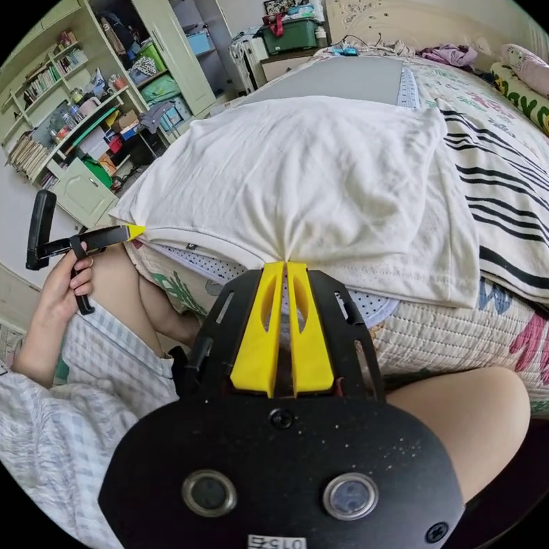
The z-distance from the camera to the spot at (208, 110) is 194.5 centimetres.
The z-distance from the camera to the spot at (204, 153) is 29.1 centimetres.
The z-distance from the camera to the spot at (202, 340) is 7.5 centimetres.
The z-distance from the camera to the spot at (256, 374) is 6.3 centimetres.
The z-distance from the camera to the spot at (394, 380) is 20.9 centimetres.
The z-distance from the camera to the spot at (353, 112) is 23.2 centimetres.
